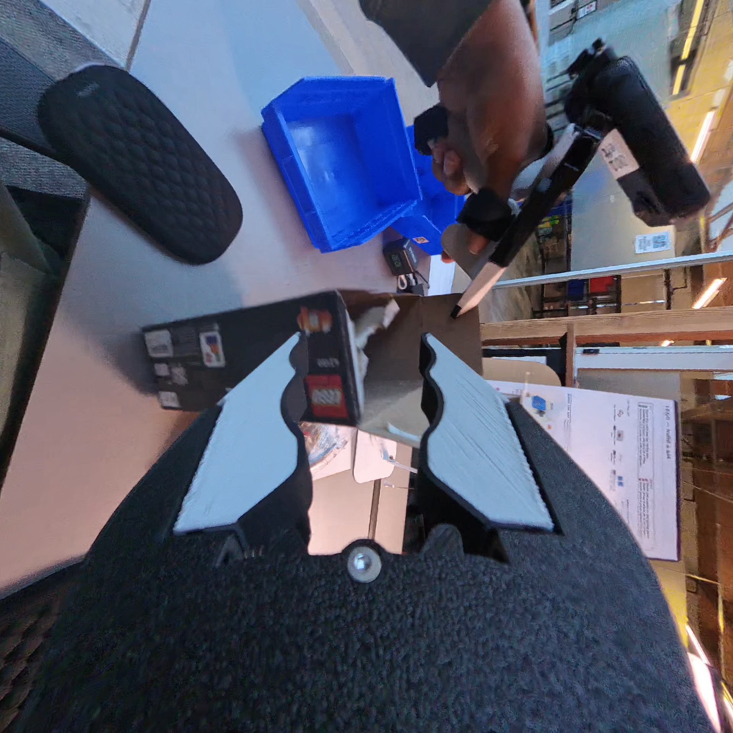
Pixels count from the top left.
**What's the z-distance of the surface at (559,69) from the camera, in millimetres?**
4415 millimetres

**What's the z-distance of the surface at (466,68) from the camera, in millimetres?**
205 millimetres

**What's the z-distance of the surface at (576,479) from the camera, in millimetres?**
70 millimetres

